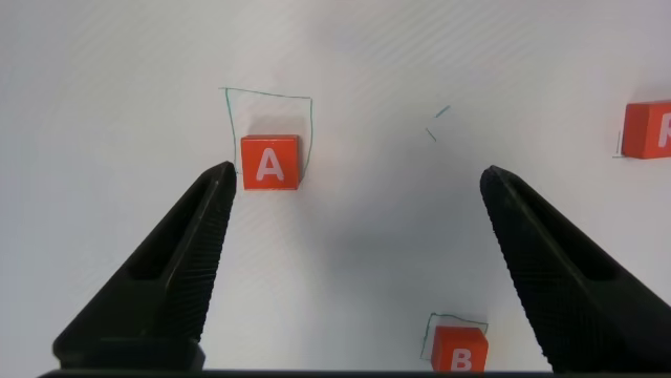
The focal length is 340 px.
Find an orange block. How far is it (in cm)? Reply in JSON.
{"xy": [459, 342], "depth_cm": 21.3}
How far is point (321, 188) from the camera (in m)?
0.204
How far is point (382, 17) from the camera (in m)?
0.180
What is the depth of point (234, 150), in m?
0.199
